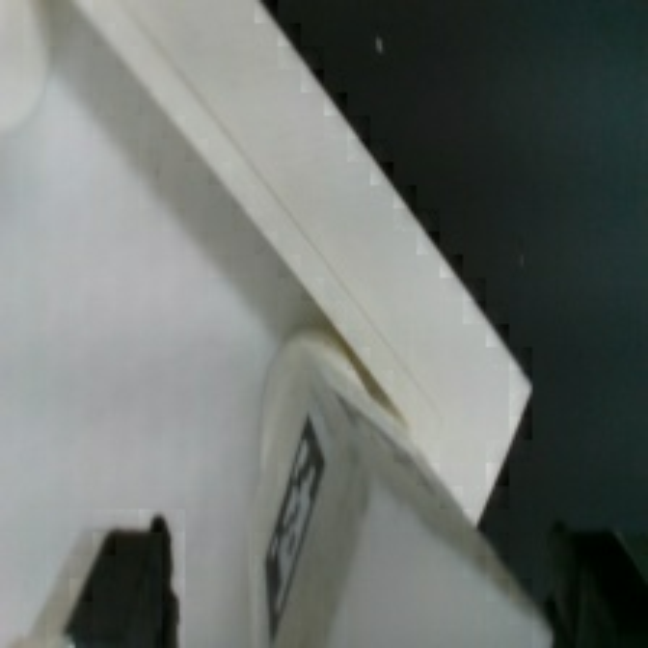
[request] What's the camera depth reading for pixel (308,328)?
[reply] 149 mm
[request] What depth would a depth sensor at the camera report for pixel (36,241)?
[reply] 137 mm
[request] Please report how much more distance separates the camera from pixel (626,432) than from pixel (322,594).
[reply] 106 mm
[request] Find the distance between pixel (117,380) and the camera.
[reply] 143 mm
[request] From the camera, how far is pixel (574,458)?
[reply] 170 mm
